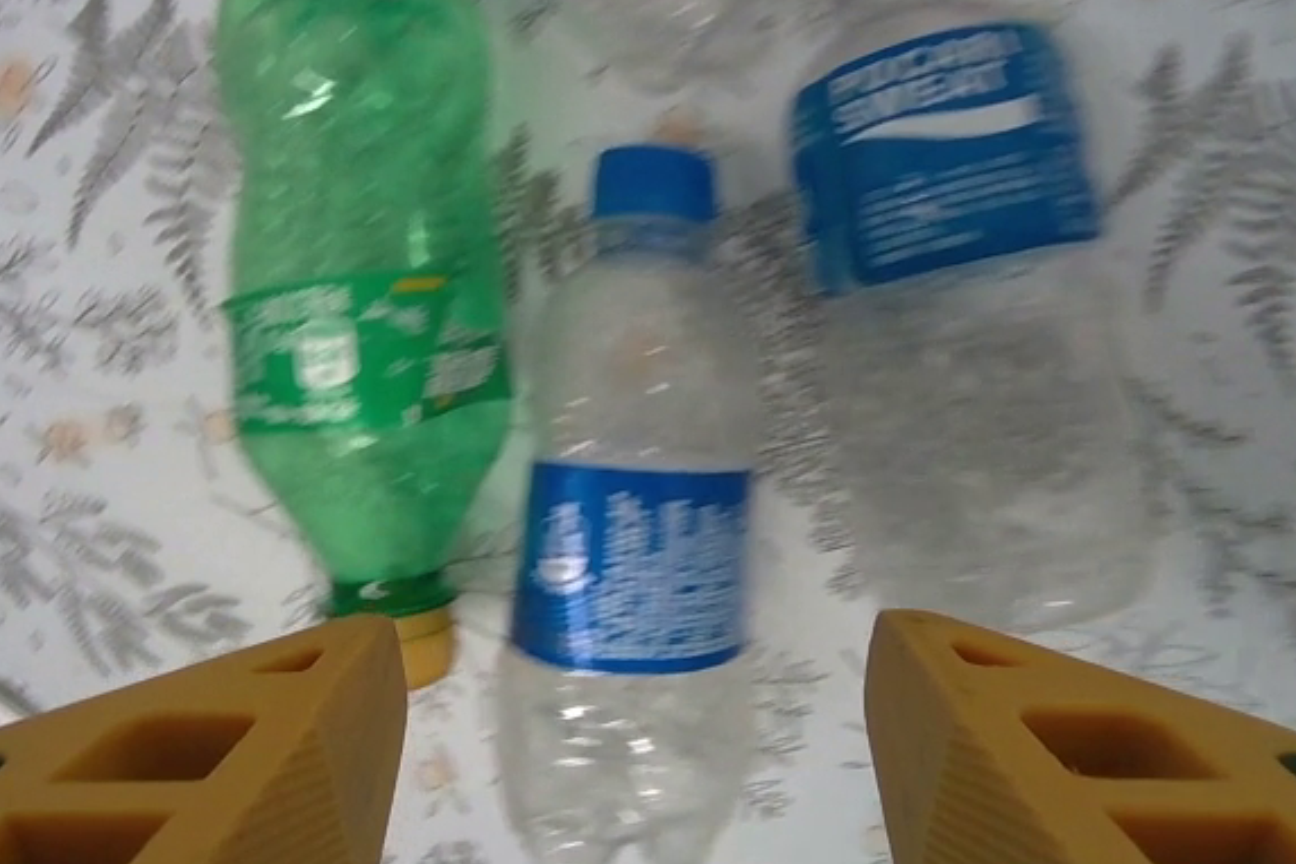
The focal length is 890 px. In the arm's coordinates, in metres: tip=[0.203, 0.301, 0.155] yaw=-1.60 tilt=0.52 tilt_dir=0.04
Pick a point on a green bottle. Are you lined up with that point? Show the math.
Green bottle: at (358, 270)
Spot straight below the gripper: (650, 530)
Error right in the image ≈ -0.061 m
Error up in the image ≈ 0.053 m
Image right, in the arm's axes = (cos(yaw), sin(yaw)) = (cos(-1.60), sin(-1.60)) = (-0.029, -1.000)
Image up, in the arm's axes = (-sin(yaw), cos(yaw)) = (1.000, -0.029)
Move = error right × image right + error up × image up = -0.061 × (-0.029, -1.000) + 0.053 × (1.000, -0.029) = (0.055, 0.059) m
Goal = tip + move = (0.203, 0.301) + (0.055, 0.059) = (0.258, 0.360) m
Length of the move = √(0.055² + 0.059²) = 0.081 m
Lined up (within 0.02 m)? 0.081 ≥ 0.02, so no
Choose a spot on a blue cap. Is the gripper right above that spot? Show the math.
Blue cap: at (654, 184)
Spot straight below the gripper: (650, 530)
Error right in the image ≈ 0.001 m
Error up in the image ≈ 0.075 m
Image right, in the arm's axes = (cos(yaw), sin(yaw)) = (cos(-1.60), sin(-1.60)) = (-0.029, -1.000)
Image up, in the arm's axes = (-sin(yaw), cos(yaw)) = (1.000, -0.029)
Move = error right × image right + error up × image up = 0.001 × (-0.029, -1.000) + 0.075 × (1.000, -0.029) = (0.075, -0.003) m
Goal = tip + move = (0.203, 0.301) + (0.075, -0.003) = (0.278, 0.298) m
Length of the move = √(0.075² + (-0.003)²) = 0.075 m
Lined up (within 0.02 m)? 0.075 ≥ 0.02, so no
